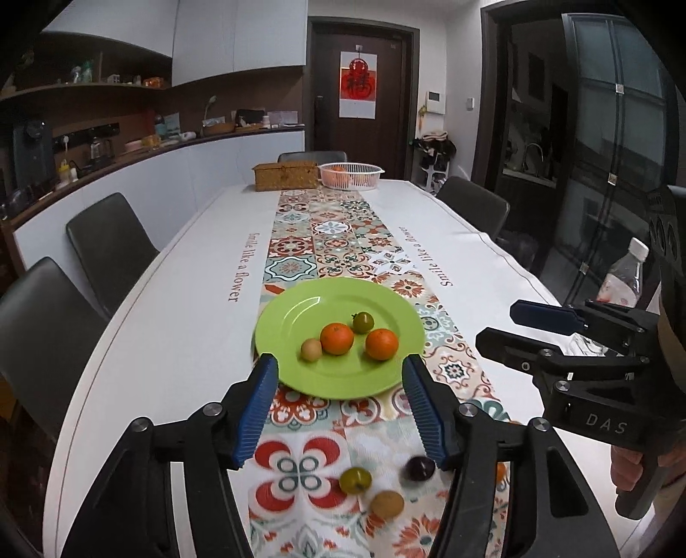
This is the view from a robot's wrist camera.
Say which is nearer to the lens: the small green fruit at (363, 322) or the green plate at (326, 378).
Looks like the green plate.
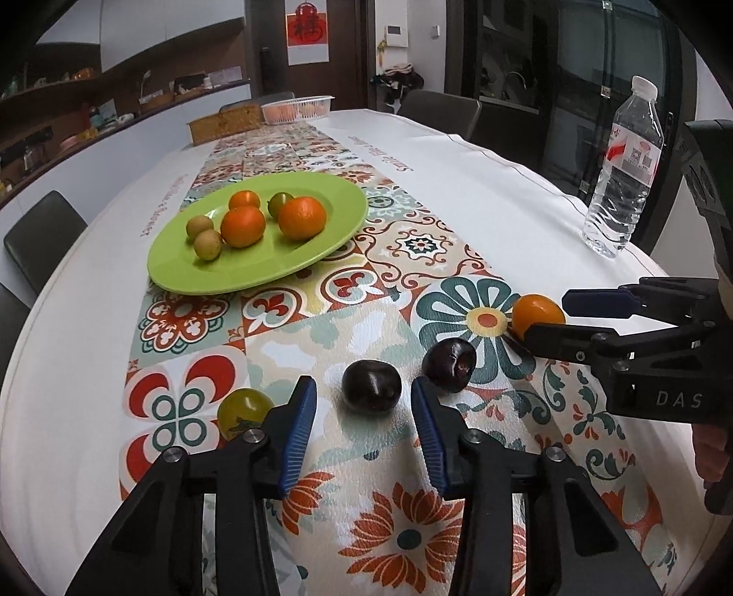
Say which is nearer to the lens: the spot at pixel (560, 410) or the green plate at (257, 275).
Looks like the spot at pixel (560, 410).
